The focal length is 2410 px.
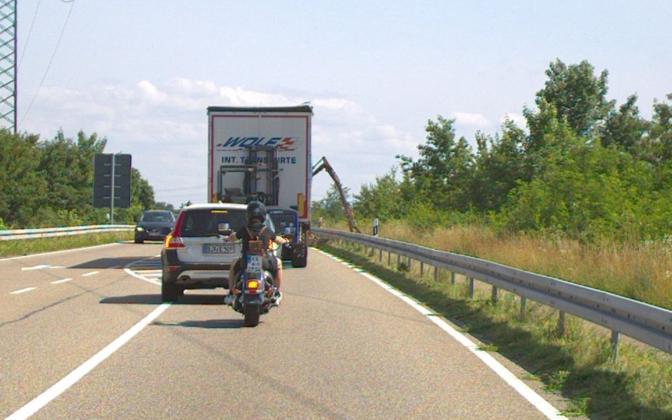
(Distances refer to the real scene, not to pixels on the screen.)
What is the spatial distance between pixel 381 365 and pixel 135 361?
7.65 feet

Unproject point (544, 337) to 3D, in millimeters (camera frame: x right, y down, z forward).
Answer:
(2239, 1356, 25893)

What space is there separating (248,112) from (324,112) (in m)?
1.88

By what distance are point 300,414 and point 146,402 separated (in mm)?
1643

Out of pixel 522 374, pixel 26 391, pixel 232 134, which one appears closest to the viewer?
pixel 26 391

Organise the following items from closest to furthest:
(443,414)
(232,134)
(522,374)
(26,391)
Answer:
(443,414) < (26,391) < (522,374) < (232,134)

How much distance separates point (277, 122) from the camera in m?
59.7

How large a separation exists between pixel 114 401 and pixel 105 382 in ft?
5.05

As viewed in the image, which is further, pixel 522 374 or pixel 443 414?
pixel 522 374

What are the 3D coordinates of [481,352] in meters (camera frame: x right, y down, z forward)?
(1.50, 1.45, 24.80)

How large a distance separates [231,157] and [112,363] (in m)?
36.8

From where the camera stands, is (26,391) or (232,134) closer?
(26,391)

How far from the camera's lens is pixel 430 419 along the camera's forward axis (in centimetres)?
1702

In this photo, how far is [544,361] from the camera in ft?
75.8

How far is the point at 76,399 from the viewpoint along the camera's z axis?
60.2ft

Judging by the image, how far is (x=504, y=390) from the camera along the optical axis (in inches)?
776

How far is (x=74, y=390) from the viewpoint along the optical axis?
63.8 ft

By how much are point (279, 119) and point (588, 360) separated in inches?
1496

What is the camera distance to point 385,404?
726 inches

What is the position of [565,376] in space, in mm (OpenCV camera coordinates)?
(2013, 1450, 21177)

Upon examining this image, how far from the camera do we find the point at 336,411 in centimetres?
1779

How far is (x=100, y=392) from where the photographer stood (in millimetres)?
19146
